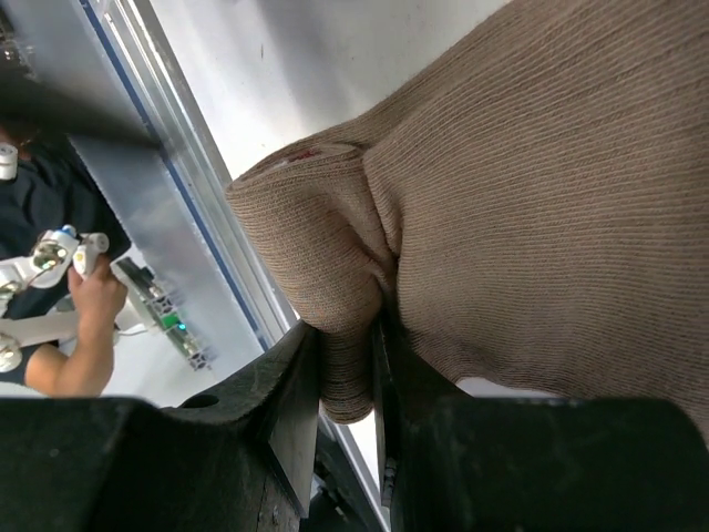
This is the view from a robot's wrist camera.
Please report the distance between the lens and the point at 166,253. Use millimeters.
Roughly 466 millimeters.
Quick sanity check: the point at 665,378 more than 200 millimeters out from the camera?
Nope.
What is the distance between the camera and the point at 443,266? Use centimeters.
Looks like 10.4 centimeters.
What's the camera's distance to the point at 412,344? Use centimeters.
That's 12.5 centimeters.
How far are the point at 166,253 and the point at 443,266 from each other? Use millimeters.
About 429 millimeters.
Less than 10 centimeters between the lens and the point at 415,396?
Yep.
